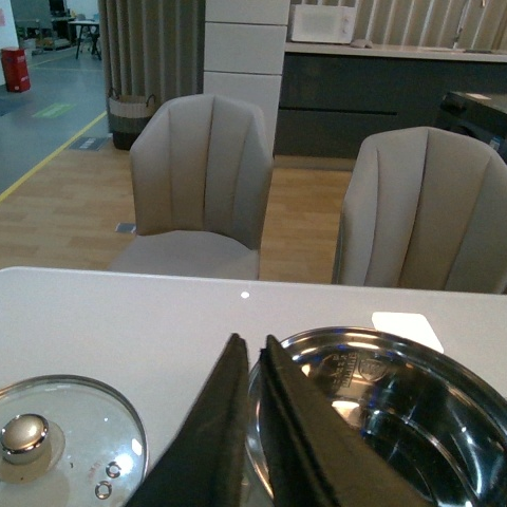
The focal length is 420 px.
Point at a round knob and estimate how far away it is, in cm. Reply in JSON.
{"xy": [24, 443], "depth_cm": 39.9}
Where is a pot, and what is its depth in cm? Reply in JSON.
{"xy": [439, 425], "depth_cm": 40.0}
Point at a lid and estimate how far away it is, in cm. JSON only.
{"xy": [57, 440], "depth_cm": 43.5}
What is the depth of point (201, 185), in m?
1.522
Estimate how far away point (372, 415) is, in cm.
43.4
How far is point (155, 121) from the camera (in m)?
1.423
